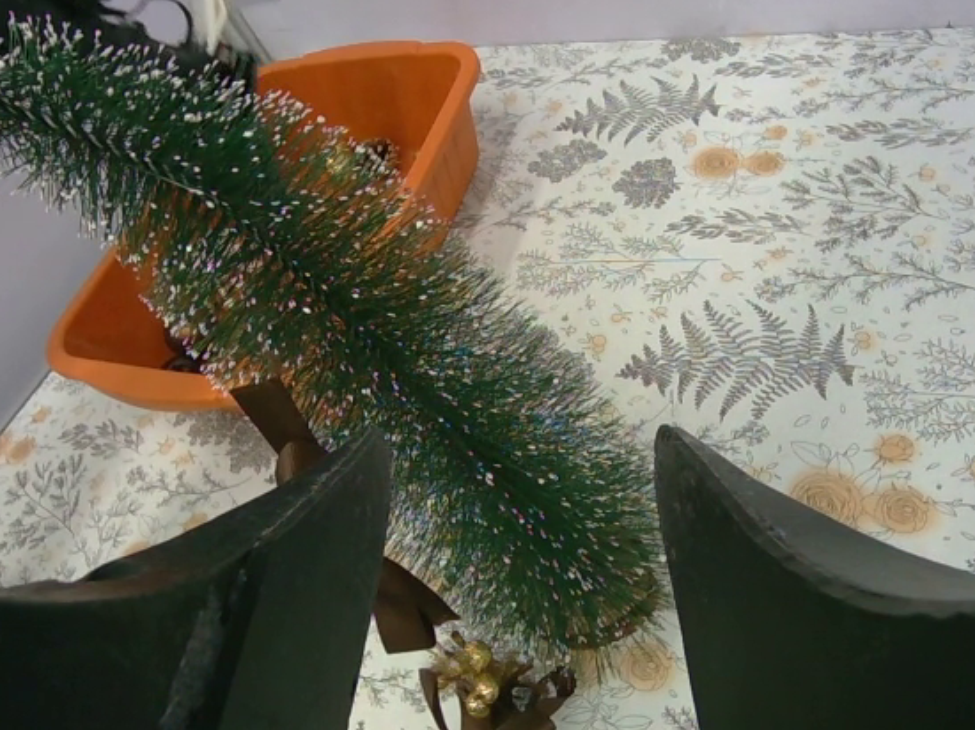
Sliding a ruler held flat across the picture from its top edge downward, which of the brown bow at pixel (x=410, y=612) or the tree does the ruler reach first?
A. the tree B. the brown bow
A. the tree

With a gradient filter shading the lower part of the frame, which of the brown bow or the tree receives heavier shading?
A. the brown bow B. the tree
A. the brown bow

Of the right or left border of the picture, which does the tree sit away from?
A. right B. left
A. right

